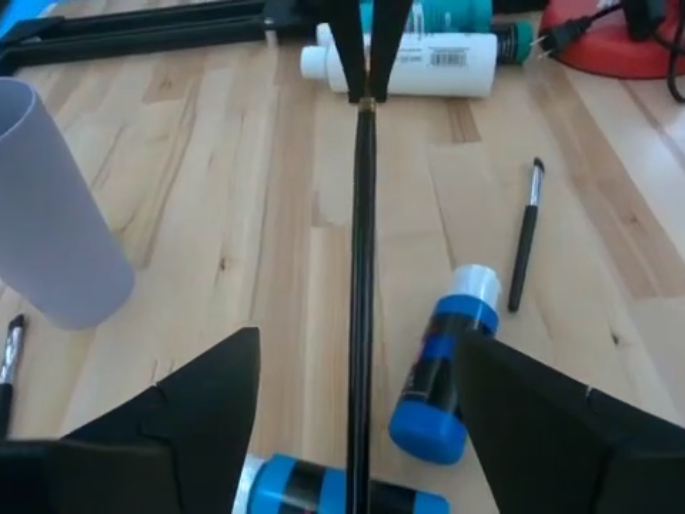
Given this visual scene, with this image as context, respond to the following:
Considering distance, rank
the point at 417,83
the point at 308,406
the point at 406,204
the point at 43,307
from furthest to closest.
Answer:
the point at 417,83 → the point at 406,204 → the point at 43,307 → the point at 308,406

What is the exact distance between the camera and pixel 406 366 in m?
0.246

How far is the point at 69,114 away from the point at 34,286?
0.279m

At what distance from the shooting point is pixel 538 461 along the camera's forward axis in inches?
2.93

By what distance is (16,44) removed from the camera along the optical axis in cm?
52.4

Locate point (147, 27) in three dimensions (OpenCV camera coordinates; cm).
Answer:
(-22.9, -26.9, 53.3)

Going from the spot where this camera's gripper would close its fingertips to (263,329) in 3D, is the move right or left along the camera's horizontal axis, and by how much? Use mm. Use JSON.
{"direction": "left", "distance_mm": 52}

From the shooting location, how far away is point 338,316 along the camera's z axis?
27.0 cm

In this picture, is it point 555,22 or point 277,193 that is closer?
point 277,193

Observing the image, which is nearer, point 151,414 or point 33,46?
point 151,414

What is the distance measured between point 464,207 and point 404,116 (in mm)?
118

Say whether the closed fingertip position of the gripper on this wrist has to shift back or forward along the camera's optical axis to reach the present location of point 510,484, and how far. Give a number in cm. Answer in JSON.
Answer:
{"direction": "back", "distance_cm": 2.7}

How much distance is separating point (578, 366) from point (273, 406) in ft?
0.517

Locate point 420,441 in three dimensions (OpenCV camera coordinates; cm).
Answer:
(3.3, 7.8, 19.5)

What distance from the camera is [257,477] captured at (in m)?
0.187

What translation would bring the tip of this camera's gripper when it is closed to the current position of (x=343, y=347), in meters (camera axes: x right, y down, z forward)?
(-0.006, 0.030, 0.147)

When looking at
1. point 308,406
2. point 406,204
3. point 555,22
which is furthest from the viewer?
point 555,22

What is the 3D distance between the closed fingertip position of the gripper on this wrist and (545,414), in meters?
0.045

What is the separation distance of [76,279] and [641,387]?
0.301 metres

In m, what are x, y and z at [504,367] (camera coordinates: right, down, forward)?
(0.029, 0.020, 0.084)

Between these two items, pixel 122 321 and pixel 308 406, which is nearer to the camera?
pixel 308 406

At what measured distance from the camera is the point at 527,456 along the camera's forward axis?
0.078 meters

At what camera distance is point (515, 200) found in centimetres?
31.9

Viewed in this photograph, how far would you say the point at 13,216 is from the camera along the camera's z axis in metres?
0.209

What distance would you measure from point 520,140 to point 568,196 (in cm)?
6.7

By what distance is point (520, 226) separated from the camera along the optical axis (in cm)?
30.4

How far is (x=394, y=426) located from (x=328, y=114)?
287 millimetres
